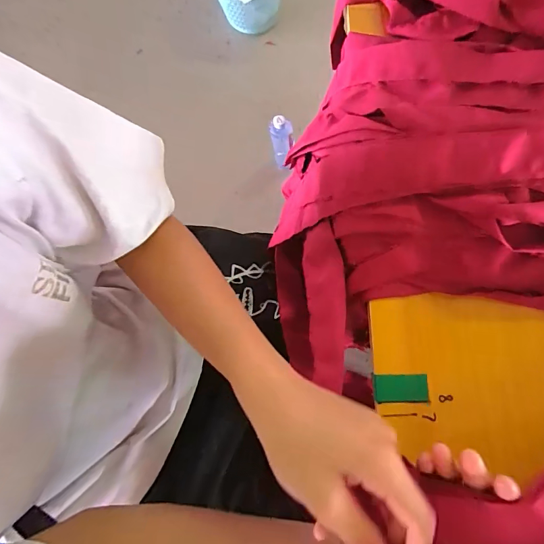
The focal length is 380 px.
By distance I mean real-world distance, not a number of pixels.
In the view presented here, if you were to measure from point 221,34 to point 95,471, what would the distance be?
134.5cm

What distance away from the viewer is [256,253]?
1.876ft

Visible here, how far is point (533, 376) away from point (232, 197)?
3.131 ft

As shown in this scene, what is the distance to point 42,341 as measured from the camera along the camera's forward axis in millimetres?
329

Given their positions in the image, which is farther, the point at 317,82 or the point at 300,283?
the point at 317,82

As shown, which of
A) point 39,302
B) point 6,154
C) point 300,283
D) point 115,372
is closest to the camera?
point 6,154

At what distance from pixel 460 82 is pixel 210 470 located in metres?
0.502

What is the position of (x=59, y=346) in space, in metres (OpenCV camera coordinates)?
(-0.169, 0.056, 0.348)

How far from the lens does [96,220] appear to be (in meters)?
0.327

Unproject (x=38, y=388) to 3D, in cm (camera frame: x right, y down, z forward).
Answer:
(-17.9, 8.7, 34.3)

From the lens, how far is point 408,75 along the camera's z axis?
35.8 centimetres

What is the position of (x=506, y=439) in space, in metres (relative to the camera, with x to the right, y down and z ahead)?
(0.216, 0.151, 0.337)

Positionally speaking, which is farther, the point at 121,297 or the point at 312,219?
the point at 121,297

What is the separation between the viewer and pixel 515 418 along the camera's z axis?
1.110ft

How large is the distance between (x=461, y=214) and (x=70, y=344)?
0.355 metres

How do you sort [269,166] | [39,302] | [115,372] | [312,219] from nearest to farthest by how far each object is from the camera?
1. [39,302]
2. [312,219]
3. [115,372]
4. [269,166]

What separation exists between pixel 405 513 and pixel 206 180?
1.081 meters

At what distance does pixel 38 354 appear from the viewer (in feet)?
1.087

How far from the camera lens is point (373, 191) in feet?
1.117

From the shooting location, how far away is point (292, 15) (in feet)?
4.092

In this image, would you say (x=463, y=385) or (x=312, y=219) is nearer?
(x=463, y=385)

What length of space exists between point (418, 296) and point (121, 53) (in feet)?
4.542

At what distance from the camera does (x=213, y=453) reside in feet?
1.581
